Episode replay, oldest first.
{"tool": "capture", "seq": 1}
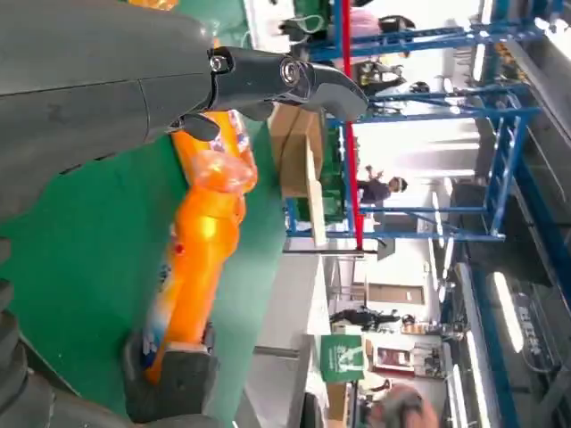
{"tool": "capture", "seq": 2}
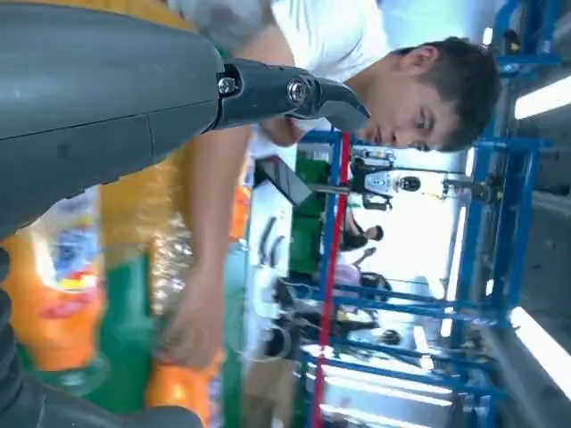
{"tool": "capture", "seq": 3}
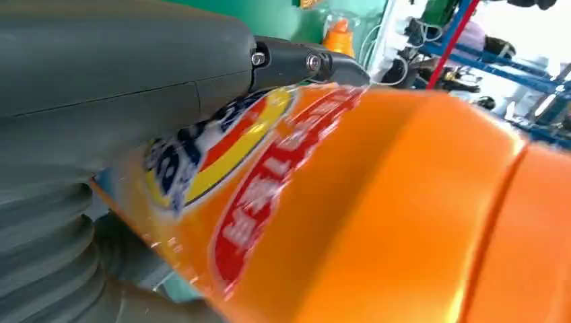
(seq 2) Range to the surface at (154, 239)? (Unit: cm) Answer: 49.8 cm
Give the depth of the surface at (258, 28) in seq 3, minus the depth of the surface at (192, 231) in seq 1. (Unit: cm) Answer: -7.3 cm
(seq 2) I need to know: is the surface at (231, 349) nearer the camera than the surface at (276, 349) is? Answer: yes
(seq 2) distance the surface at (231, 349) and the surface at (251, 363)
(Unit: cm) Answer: 16.2 cm
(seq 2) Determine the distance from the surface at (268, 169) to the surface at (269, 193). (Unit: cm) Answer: 11.6 cm
